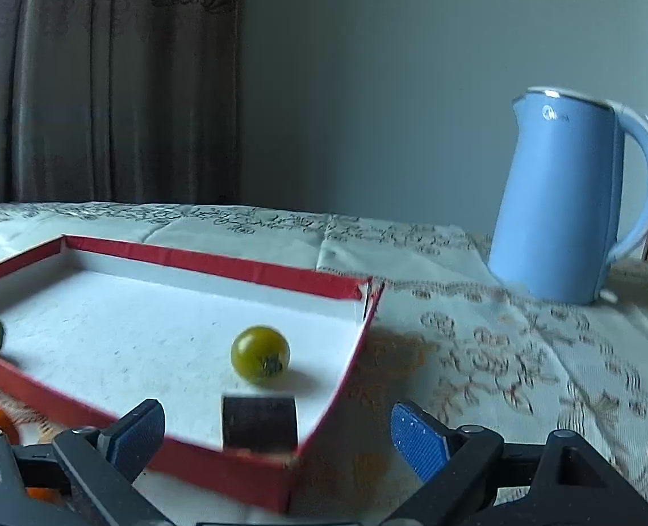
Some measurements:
Operator: How far is pixel 46,421 from me, looking through this camera (cm)? Format: JSON
Robot: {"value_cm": 18.7}
Operator: Pixel 2,285 or pixel 227,444, which one's closer? Format: JSON
Robot: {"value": "pixel 227,444"}
Operator: Straight-line distance, pixel 2,285 to pixel 227,444 (cm)? Format: JSON
Robot: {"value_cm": 29.4}
Operator: From the viewpoint of this shot, is pixel 379,123 under 50 cm away? Format: JSON
Robot: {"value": false}
Operator: which one closer to camera, pixel 318,294 or pixel 171,344? Format: JSON
Robot: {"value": "pixel 171,344"}
Operator: What is the Euclidean distance between pixel 318,294 and pixel 46,421 (cm)? Format: JSON
Robot: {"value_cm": 21.4}
